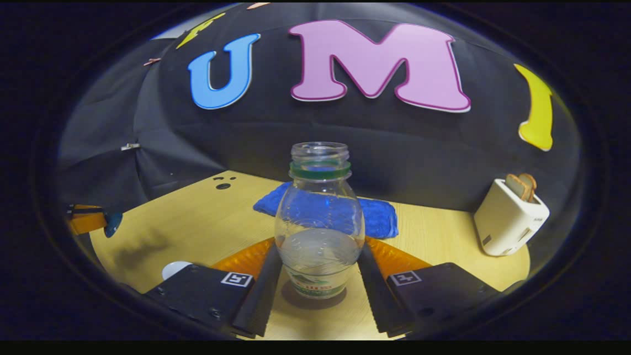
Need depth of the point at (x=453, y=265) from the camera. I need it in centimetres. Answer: About 7.0 cm
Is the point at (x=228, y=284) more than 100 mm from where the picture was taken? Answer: No
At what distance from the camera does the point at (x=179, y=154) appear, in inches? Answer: About 24.5 in
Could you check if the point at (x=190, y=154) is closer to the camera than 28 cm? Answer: No
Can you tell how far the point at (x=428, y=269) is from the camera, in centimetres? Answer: About 7.3 cm
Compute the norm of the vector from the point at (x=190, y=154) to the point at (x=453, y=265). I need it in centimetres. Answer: About 86.2 cm
